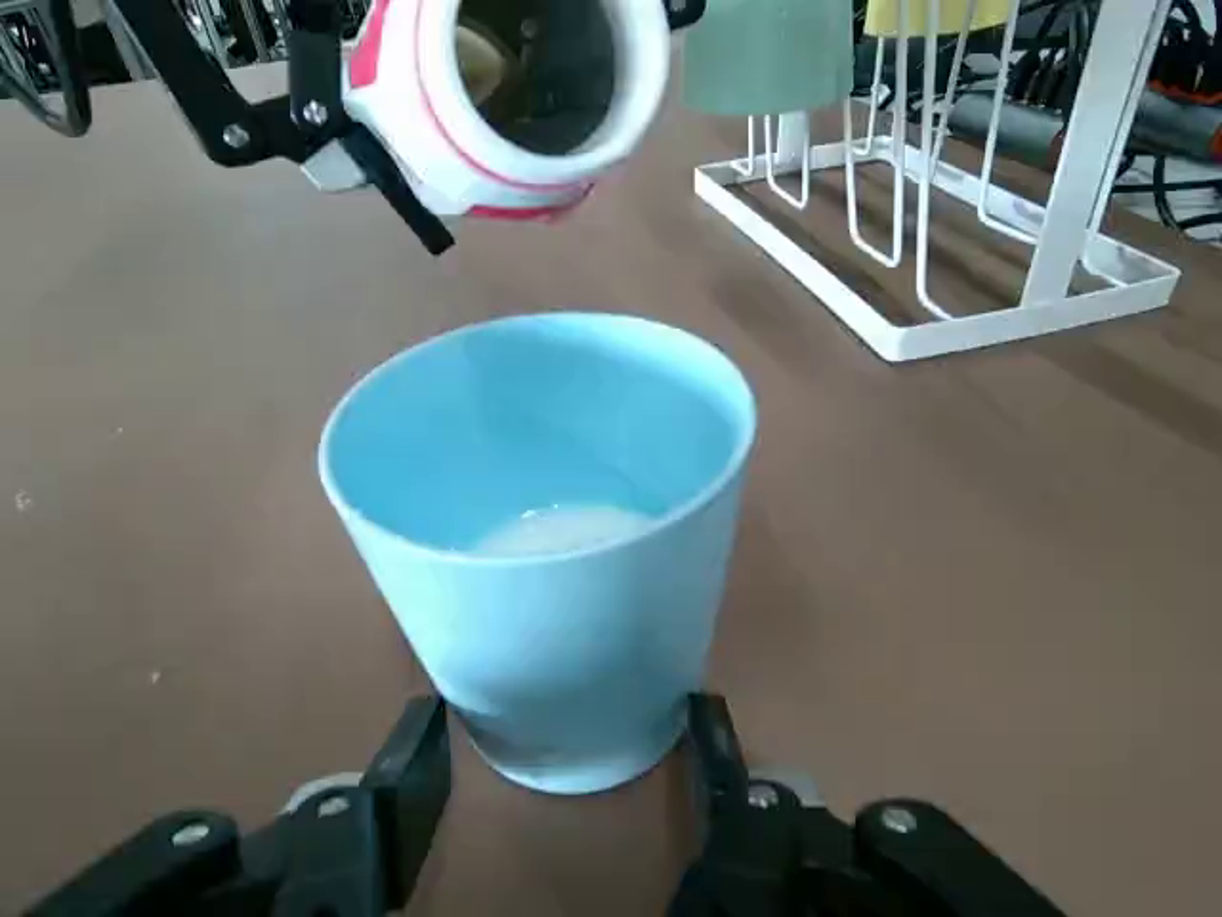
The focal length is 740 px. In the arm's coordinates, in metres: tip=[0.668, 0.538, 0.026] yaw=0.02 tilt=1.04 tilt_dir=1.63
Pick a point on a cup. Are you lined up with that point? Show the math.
Cup: at (543, 535)
Where the gripper would land if lowered straight down: (582, 767)
Gap right in the image: about -0.005 m
Gap up in the image: about 0.034 m
Image right, in the arm's axes = (cos(yaw), sin(yaw)) = (cos(0.02), sin(0.02)) = (1.000, 0.020)
Image up, in the arm's axes = (-sin(yaw), cos(yaw)) = (-0.020, 1.000)
Move = gap right * image right + gap up * image up = -0.005 * (1.000, 0.020) + 0.034 * (-0.020, 1.000) = (-0.006, 0.034) m
Target = tip + move = (0.668, 0.538) + (-0.006, 0.034) = (0.662, 0.572) m
Length of the move = sqrt((-0.006)^2 + 0.034^2) = 0.035 m
Lined up (within 0.02 m)? 0.035 >= 0.02, so no
